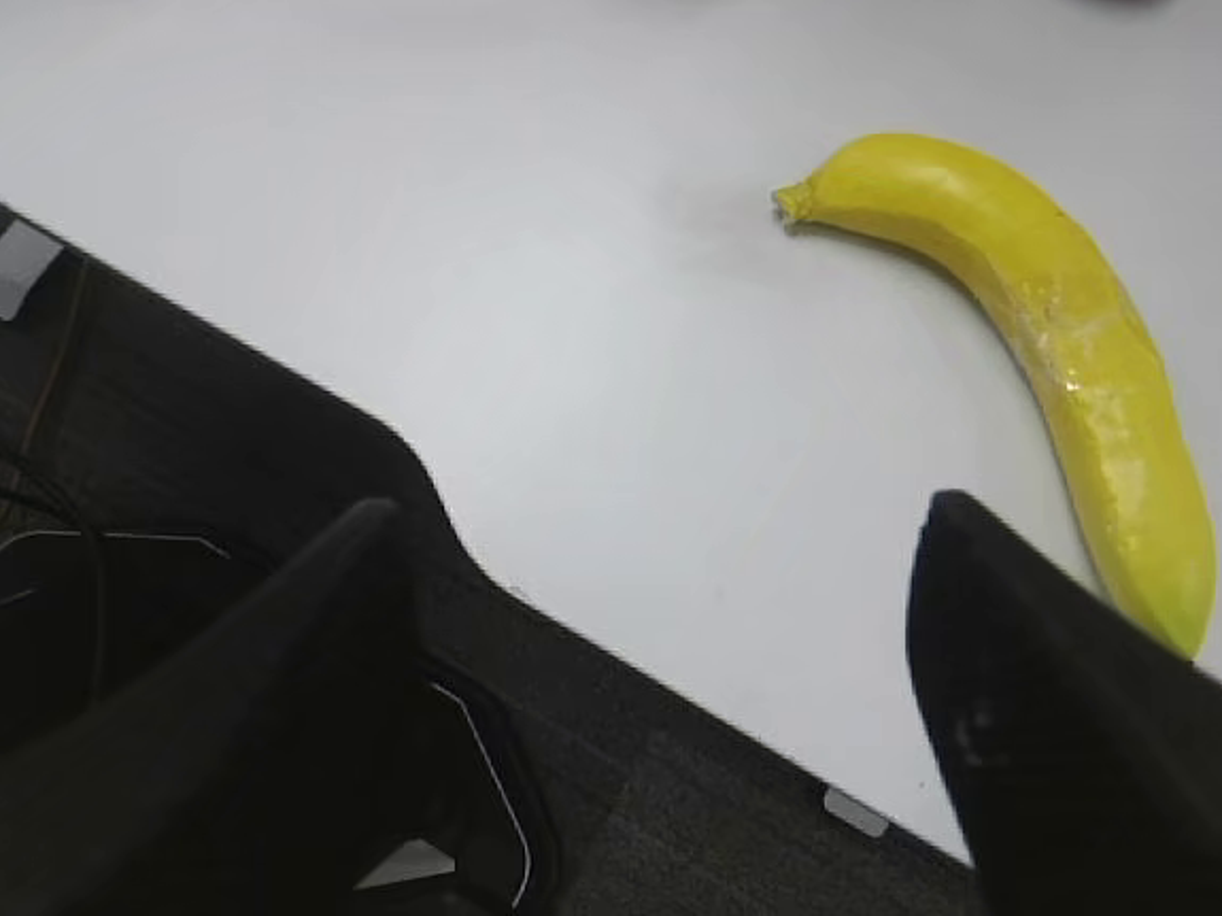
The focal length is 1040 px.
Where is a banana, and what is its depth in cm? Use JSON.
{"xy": [1038, 321], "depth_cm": 30.1}
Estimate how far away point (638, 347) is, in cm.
32.2
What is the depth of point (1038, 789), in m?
0.089
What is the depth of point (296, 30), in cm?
35.4
